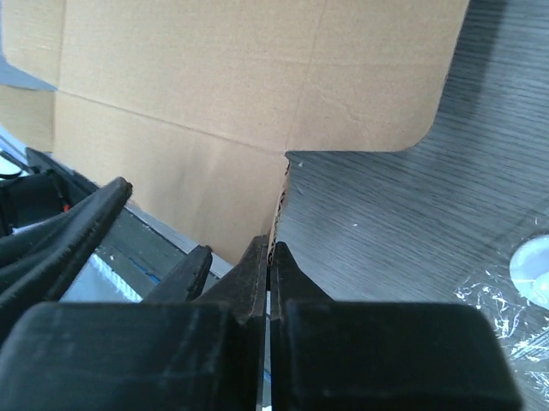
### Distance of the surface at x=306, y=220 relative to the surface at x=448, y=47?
12.0 centimeters.

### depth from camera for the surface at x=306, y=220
21.6 centimeters.

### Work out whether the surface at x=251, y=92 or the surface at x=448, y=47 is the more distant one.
The surface at x=251, y=92.

